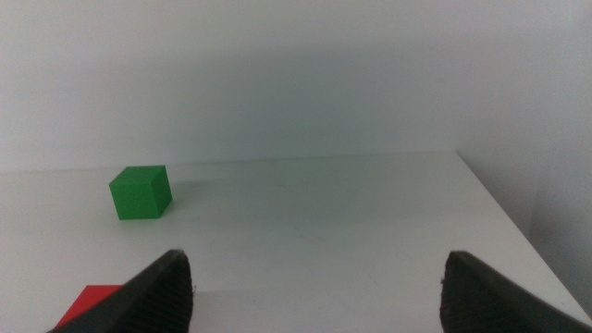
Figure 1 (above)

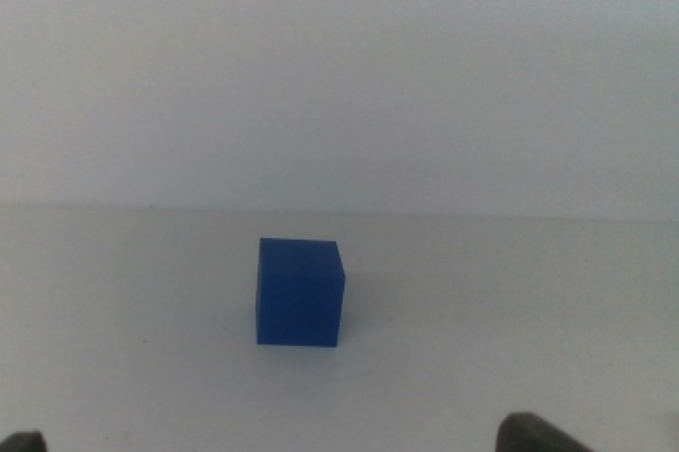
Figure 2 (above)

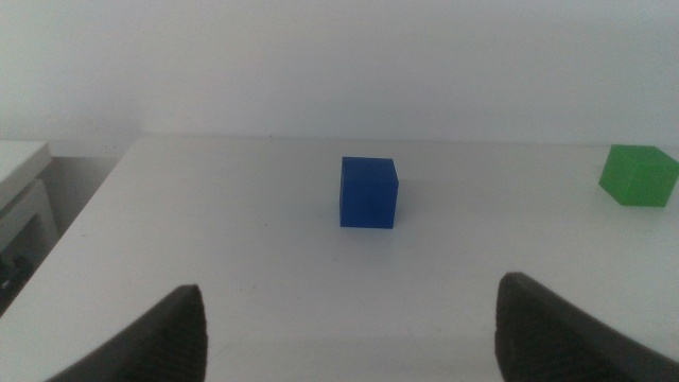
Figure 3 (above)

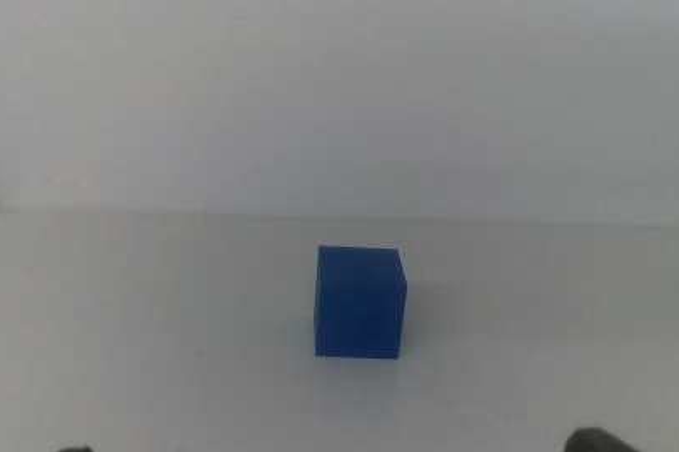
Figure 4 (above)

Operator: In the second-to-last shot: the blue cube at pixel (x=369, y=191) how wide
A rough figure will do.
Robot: 5 centimeters
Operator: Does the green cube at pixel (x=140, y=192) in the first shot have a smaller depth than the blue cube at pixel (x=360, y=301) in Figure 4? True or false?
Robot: false
